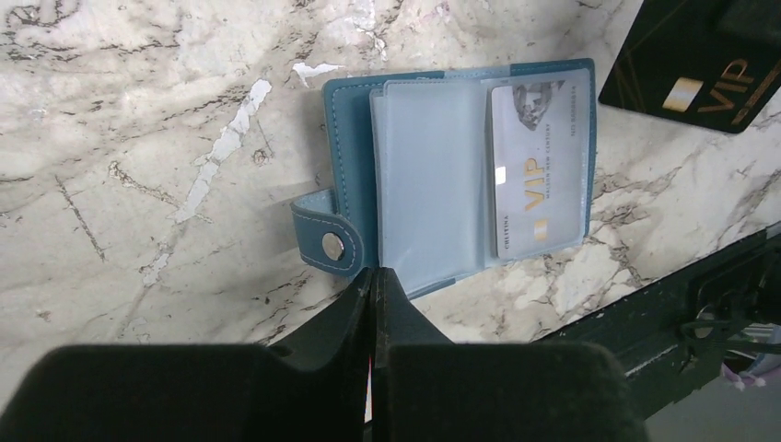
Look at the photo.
(1) On screen, must the black card at pixel (695, 74) move down or up to reach the wallet?
Solution: down
(2) From the camera's view, does the black card at pixel (695, 74) sit to the right or to the left of the pale silvery card at pixel (541, 105)?
Solution: right
(3) Getting the black card at pixel (695, 74) to the wallet means moving it which way on screen, right or left?
Solution: left
(4) With respect to the picture, does the pale silvery card at pixel (541, 105) head down or up to reach the wallet?
Solution: down
